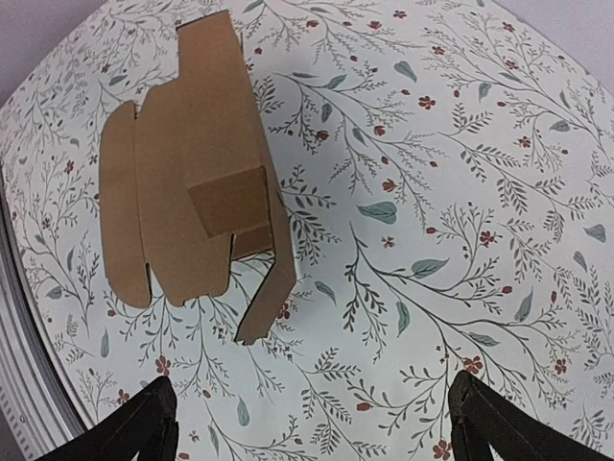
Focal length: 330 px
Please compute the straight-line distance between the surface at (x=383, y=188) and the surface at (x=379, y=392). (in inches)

6.6

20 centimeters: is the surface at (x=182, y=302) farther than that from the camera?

yes

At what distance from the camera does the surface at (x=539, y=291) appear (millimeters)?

230

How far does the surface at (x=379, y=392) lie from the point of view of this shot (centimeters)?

23.0

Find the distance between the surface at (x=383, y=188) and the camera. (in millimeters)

273

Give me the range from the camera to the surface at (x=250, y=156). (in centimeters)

18.9

